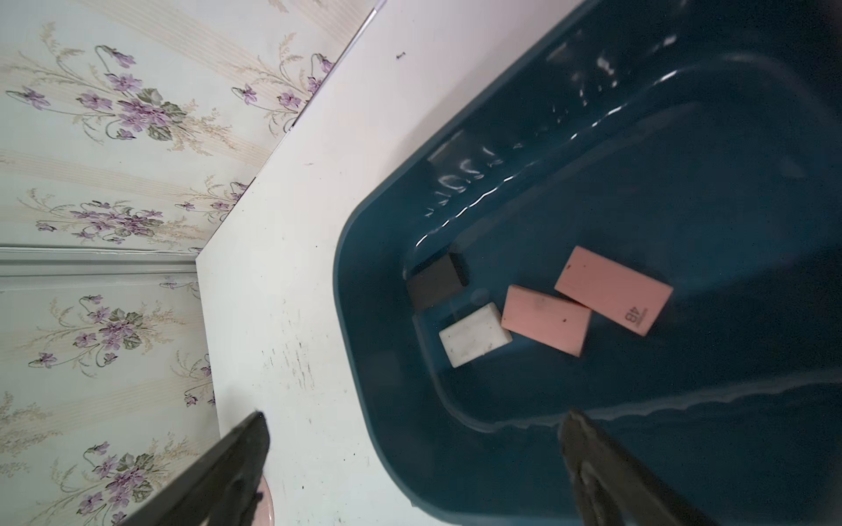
Q1. Estimate, in the real 3D scene, the distance from the off-white eraser at column 478, row 333 to the dark eraser at column 440, row 280. (Unit: inches)
A1. Somewhere around 1.7 inches.

Q2. What's the grasp width for the dark eraser at column 440, row 280? (Unit: inches)
A2. I'd estimate 1.0 inches.

